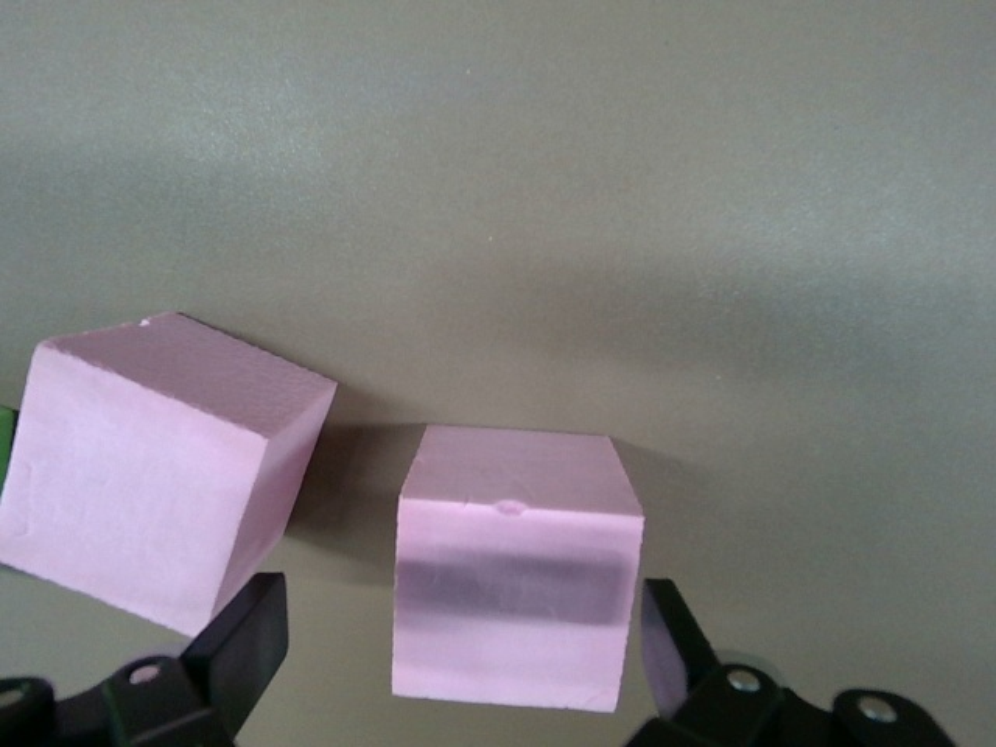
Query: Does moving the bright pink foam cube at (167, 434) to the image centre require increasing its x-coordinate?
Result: yes
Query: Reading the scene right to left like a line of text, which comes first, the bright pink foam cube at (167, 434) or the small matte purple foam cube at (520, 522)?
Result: the small matte purple foam cube
